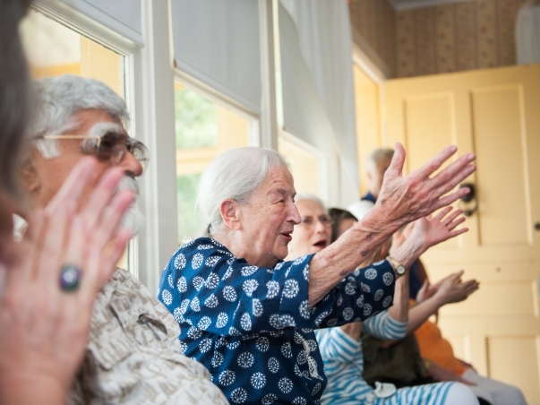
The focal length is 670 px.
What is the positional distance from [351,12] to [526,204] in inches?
68.9

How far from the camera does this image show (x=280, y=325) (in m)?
1.35

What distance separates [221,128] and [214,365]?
1540 millimetres

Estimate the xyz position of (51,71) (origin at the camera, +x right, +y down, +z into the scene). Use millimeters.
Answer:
(-271, -163, 835)

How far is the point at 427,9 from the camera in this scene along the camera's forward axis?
559 cm

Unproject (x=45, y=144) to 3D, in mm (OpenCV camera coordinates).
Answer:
(-353, -91, 1061)

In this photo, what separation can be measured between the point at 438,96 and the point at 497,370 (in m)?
1.93

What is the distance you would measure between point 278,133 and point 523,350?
236cm

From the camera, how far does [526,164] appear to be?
458cm

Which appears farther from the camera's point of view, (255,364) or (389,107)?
(389,107)

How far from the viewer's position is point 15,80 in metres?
0.65

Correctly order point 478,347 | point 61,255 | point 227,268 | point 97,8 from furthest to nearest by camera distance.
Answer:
1. point 478,347
2. point 97,8
3. point 227,268
4. point 61,255

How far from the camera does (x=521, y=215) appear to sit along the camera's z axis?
4.55 meters

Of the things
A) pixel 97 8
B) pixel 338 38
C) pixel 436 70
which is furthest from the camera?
pixel 436 70

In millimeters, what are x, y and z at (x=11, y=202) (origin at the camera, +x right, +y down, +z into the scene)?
(-255, 0, 664)

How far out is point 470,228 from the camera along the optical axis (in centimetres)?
463

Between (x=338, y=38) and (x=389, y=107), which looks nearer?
(x=338, y=38)

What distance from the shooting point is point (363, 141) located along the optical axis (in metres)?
5.26

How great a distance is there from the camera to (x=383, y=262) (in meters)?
1.74

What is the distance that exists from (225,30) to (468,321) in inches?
114

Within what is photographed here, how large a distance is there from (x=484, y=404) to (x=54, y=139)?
6.07 feet

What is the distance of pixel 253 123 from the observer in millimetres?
3011

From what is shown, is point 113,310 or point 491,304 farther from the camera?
point 491,304
